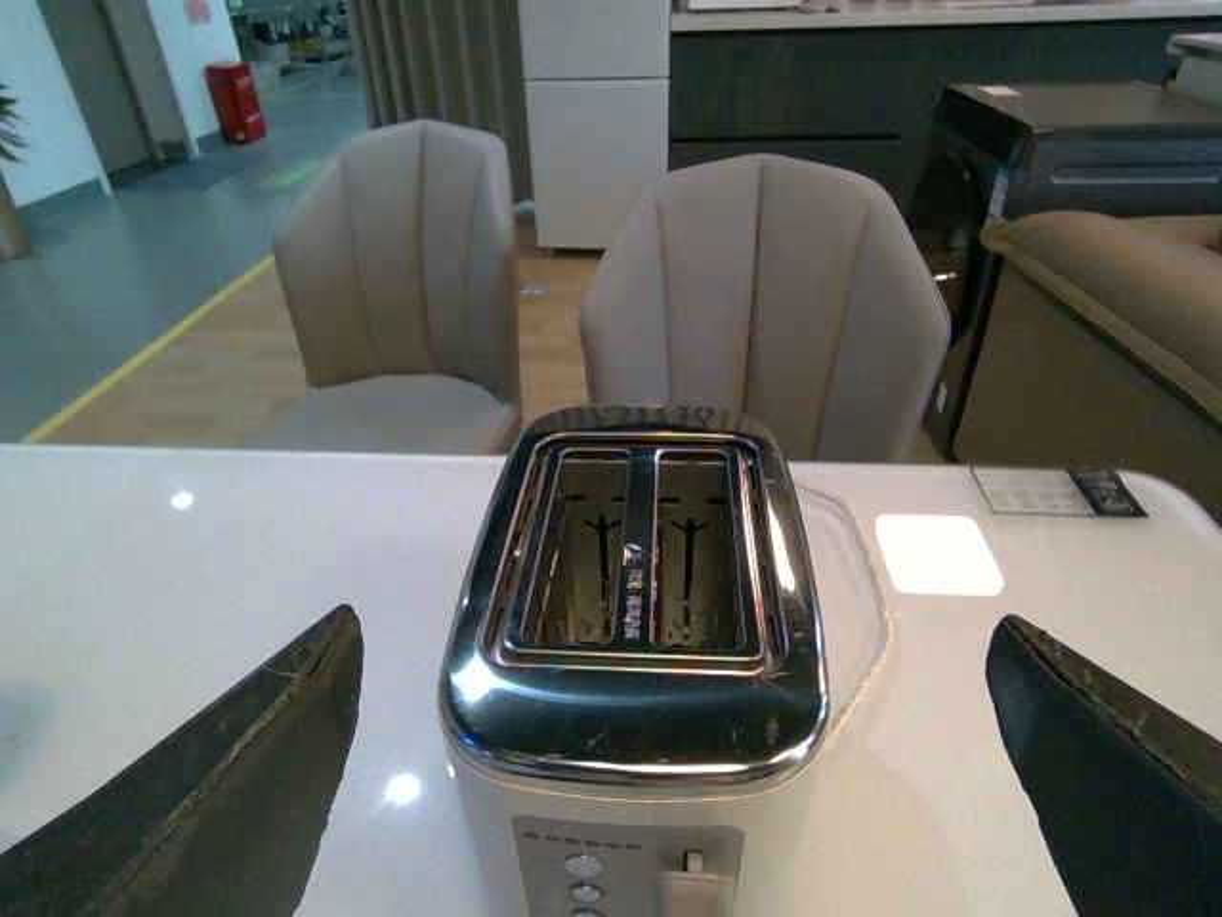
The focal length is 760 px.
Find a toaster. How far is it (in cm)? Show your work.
Position in the image: (634, 688)
Endpoints: (445, 661), (823, 661)
Size in the image = 823 - 445 = 378 px
Real size ≈ 14.8 cm
Distance from the camera = focal length × real size / size in the image = 760 × 14.8 / 378 = 29.8 cm
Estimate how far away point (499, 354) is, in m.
1.422
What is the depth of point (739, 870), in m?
0.283
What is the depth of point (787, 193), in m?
1.005
